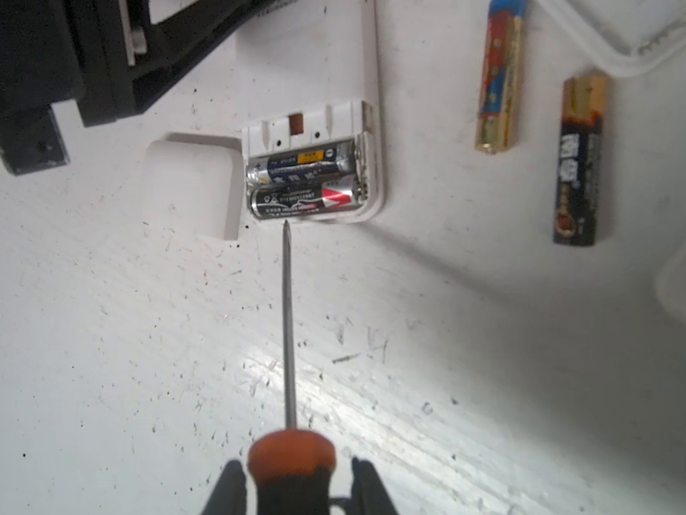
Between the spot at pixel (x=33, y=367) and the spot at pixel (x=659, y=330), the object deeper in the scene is the spot at pixel (x=33, y=367).
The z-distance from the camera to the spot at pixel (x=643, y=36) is 4.5 in.
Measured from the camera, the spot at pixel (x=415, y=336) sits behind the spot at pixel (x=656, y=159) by 1.1 in.
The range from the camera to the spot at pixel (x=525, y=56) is 5.2 in.
